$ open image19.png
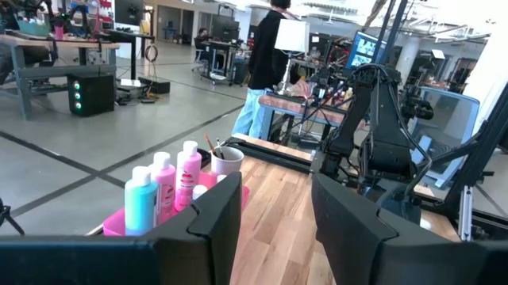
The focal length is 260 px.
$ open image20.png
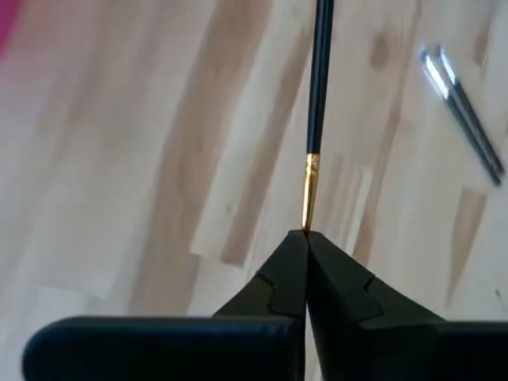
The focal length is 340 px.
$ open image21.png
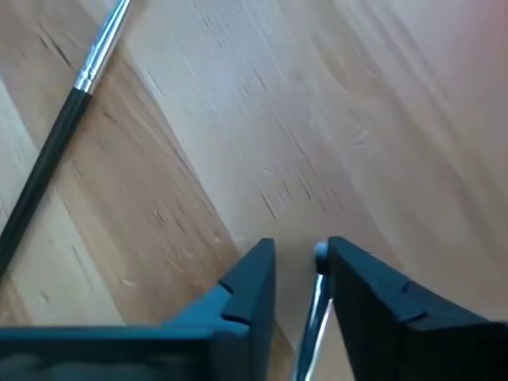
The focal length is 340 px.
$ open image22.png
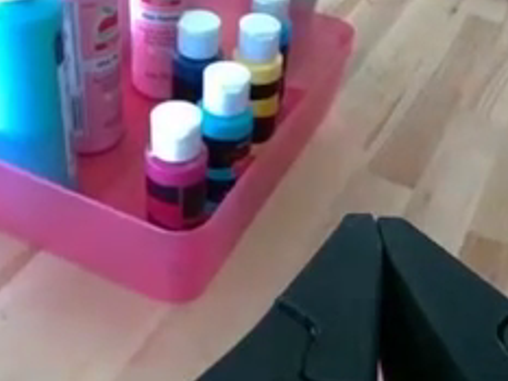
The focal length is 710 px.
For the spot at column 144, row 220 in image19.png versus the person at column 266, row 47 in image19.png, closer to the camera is the spot at column 144, row 220 in image19.png.
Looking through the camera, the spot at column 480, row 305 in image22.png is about 0.07 meters away.
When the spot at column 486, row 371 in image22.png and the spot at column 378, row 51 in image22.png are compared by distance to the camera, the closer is the spot at column 486, row 371 in image22.png.
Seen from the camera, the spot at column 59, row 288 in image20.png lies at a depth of 0.24 meters.
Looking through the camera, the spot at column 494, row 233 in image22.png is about 0.47 meters away.
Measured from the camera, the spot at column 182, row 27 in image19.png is 5.51 meters away.
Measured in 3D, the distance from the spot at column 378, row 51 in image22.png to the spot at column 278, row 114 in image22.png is 0.18 meters.
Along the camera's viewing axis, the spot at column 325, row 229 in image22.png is 0.46 meters out.
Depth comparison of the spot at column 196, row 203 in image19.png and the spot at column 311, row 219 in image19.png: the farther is the spot at column 311, row 219 in image19.png.
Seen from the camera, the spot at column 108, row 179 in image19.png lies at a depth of 2.08 meters.
